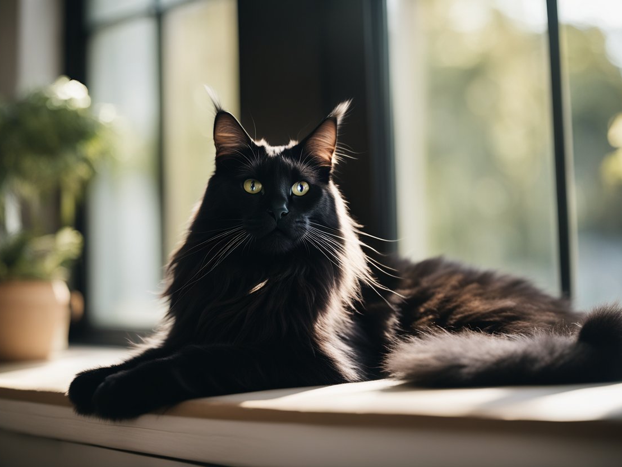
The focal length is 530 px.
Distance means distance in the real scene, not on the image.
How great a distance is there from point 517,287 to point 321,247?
573 mm

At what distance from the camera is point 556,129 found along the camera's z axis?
1756 millimetres

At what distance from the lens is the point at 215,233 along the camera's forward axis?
4.05 feet

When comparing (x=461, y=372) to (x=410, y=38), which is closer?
(x=461, y=372)

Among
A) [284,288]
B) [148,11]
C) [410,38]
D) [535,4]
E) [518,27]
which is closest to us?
[284,288]

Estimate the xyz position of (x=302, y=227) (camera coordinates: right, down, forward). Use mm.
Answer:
(-20, -13, 1175)

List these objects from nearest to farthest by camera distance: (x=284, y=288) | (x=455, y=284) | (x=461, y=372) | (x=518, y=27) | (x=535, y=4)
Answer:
(x=461, y=372) → (x=284, y=288) → (x=455, y=284) → (x=535, y=4) → (x=518, y=27)

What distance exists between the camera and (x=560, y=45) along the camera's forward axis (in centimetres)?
173

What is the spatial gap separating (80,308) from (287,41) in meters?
1.62

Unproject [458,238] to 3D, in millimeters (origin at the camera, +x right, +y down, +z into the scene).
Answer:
(1829, 59, 6540)

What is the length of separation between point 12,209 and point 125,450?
205 centimetres

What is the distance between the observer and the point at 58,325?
2186 mm

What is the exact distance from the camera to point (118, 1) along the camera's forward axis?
302 centimetres

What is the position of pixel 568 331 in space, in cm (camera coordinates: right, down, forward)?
(58, 22, 118)

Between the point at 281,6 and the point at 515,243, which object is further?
the point at 515,243

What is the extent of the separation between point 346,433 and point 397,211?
140 centimetres

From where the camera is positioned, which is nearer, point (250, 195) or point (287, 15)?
point (250, 195)

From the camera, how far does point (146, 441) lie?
1.01 m

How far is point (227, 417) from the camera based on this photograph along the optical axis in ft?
3.08

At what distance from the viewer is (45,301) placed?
212 centimetres

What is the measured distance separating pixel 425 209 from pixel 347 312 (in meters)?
4.42

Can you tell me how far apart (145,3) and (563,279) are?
2556mm

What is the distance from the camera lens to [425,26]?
5666 mm
